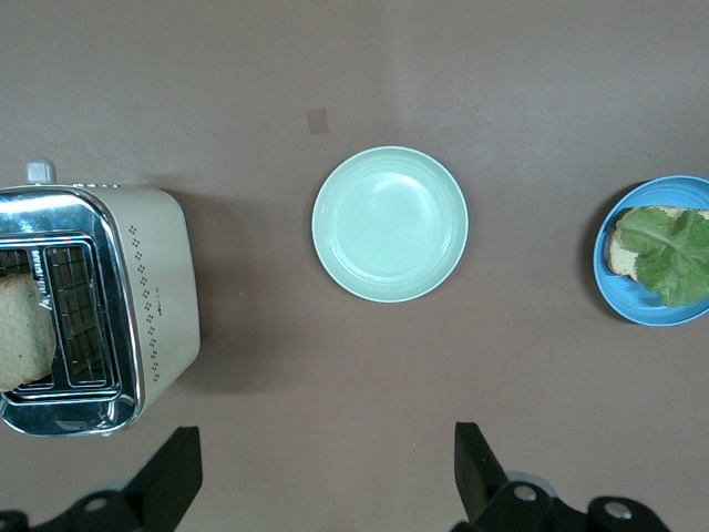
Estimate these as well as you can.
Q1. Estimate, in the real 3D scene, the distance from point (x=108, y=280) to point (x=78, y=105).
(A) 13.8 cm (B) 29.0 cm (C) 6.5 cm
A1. B

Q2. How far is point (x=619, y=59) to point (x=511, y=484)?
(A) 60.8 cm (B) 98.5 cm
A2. A

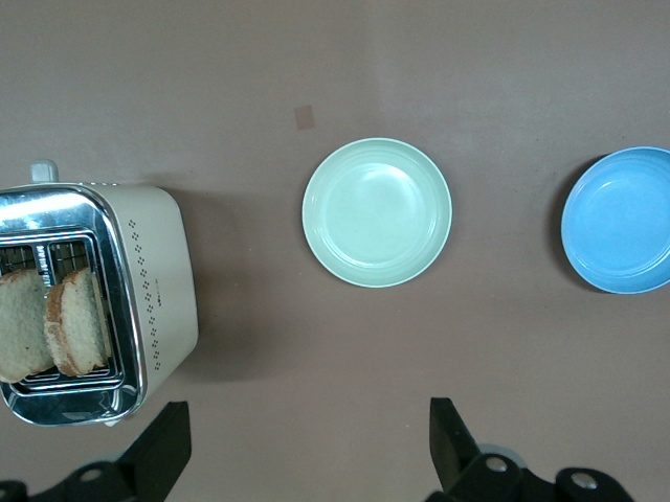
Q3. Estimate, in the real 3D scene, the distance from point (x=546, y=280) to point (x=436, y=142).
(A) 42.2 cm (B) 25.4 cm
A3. B

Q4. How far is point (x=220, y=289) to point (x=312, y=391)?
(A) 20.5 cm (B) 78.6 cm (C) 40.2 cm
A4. A

